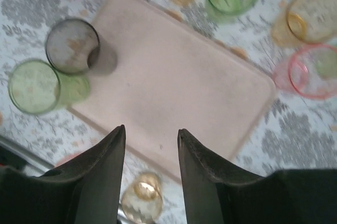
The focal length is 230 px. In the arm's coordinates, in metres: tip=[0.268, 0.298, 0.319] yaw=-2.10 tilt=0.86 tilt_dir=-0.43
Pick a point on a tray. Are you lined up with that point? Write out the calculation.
Tray: pixel (187, 81)
Where the gripper would land if it went straight down: (170, 111)
Gap right in the picture ≈ 0.033 m
Gap up in the picture ≈ 0.058 m
Picture right, in the arm's axes = (cos(yaw), sin(yaw)) = (cos(-2.10), sin(-2.10)) = (-0.505, -0.863)
Picture up, in the arm's axes = (-sin(yaw), cos(yaw)) = (0.863, -0.505)
Move = gap right × picture right + gap up × picture up = 0.033 × (-0.505, -0.863) + 0.058 × (0.863, -0.505) = (0.033, -0.058) m
Goal = tip + move = (0.268, 0.298) + (0.033, -0.058) = (0.301, 0.240) m
Distance to move = √(0.033² + (-0.058)²) = 0.067 m
Lined up (within 0.02 m)? 0.067 ≥ 0.02, so no
